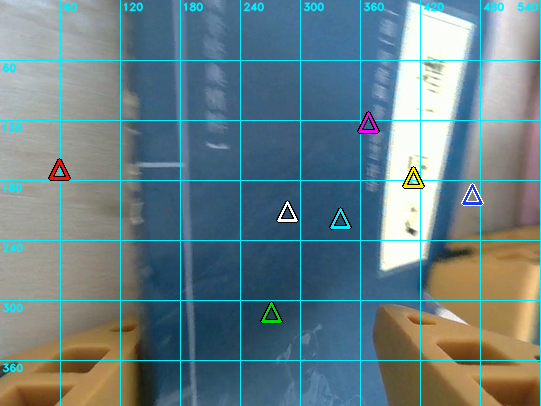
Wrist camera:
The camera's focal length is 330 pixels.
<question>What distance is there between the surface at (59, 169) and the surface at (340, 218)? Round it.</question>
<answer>8cm.</answer>
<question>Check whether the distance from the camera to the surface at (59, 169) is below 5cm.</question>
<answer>No.</answer>
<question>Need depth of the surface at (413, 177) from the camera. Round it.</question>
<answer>13cm.</answer>
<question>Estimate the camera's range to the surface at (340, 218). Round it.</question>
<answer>10cm.</answer>
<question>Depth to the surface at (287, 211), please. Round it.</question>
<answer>9cm.</answer>
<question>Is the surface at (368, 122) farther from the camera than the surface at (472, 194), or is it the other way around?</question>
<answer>The surface at (472, 194).</answer>
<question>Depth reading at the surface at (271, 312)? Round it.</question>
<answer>9cm.</answer>
